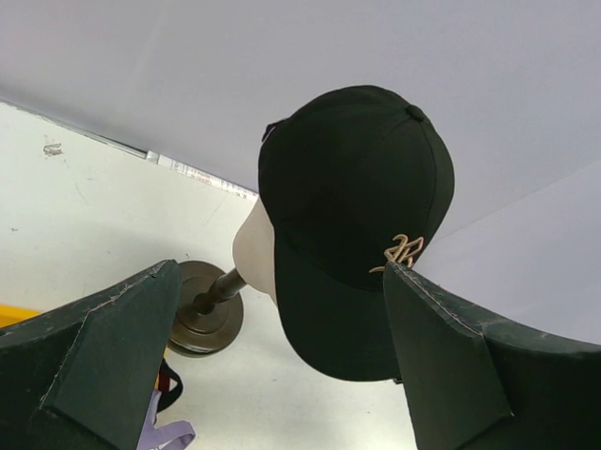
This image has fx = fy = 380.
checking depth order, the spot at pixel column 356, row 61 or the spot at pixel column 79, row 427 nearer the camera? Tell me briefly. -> the spot at pixel column 79, row 427
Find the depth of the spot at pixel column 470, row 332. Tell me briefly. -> The camera is 7.8 cm from the spot at pixel column 470, row 332.
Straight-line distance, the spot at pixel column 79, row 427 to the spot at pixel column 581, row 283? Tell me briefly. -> About 88.4 cm.
